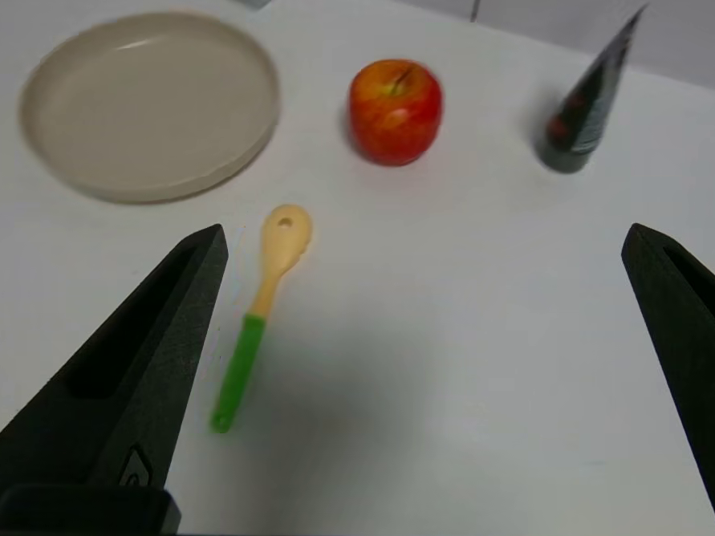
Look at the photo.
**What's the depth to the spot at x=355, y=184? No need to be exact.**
43 cm.

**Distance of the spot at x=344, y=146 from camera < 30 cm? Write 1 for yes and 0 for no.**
0

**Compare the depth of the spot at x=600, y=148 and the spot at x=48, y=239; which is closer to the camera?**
The spot at x=48, y=239.

